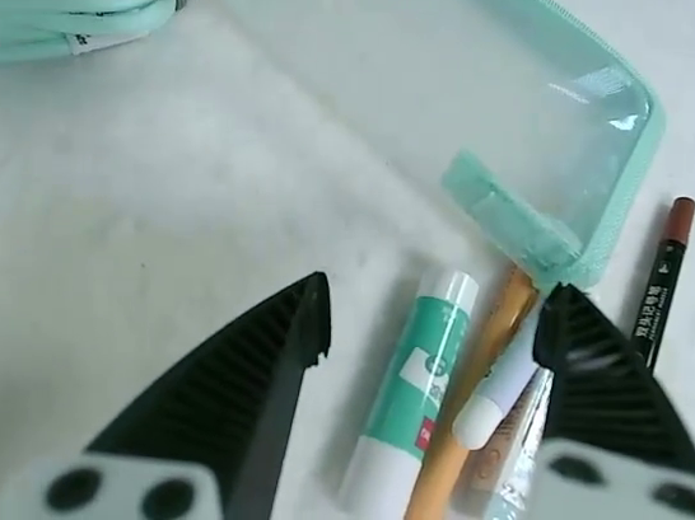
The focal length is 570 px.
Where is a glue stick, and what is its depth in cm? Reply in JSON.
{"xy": [411, 390], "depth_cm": 17.5}
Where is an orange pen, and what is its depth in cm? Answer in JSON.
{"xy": [447, 436], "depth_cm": 18.2}
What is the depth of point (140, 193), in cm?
19.1
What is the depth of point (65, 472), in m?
0.073
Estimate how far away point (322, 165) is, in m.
0.214
